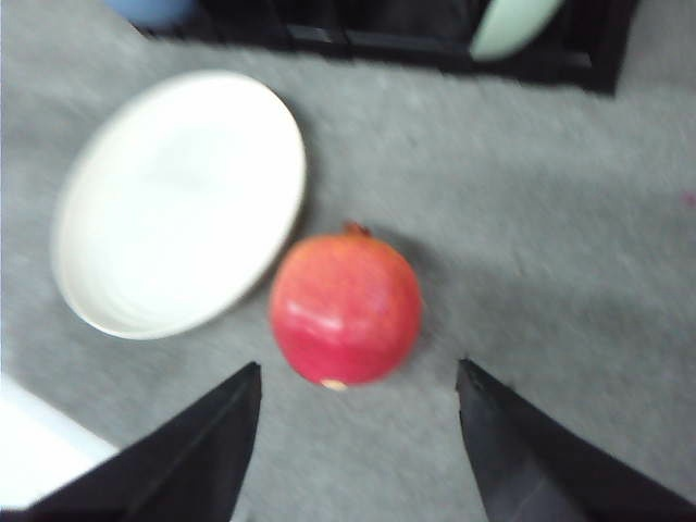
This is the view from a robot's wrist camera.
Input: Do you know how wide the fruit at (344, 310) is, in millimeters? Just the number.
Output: 75
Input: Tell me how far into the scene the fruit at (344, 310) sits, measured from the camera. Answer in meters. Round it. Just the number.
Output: 0.22
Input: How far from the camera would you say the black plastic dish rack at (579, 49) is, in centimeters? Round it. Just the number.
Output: 27
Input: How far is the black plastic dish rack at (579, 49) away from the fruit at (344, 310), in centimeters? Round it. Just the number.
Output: 20
